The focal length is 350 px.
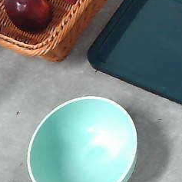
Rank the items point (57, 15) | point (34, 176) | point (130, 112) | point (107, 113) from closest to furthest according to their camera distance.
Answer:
1. point (34, 176)
2. point (107, 113)
3. point (130, 112)
4. point (57, 15)

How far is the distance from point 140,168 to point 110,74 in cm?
13.9

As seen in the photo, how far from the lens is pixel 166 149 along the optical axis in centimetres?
38.1

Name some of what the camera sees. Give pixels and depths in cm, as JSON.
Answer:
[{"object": "light green bowl", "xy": [83, 150], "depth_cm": 41.4}]

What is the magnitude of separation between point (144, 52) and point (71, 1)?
0.145 meters

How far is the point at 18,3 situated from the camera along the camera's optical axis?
50.4 cm

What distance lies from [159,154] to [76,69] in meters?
0.175

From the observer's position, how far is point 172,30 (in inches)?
18.21

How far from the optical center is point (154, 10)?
49.2cm

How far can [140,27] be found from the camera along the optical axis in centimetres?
48.4

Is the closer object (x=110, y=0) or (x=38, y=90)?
(x=38, y=90)

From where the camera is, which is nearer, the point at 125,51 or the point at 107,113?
the point at 107,113

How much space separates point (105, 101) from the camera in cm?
38.3

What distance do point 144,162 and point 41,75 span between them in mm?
205

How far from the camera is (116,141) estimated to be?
0.408 metres

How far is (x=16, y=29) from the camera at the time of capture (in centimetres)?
56.2

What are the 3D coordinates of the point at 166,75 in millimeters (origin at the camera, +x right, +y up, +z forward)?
(94, 19, 428)

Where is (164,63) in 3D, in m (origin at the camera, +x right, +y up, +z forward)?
(0.094, 0.035, 0.438)
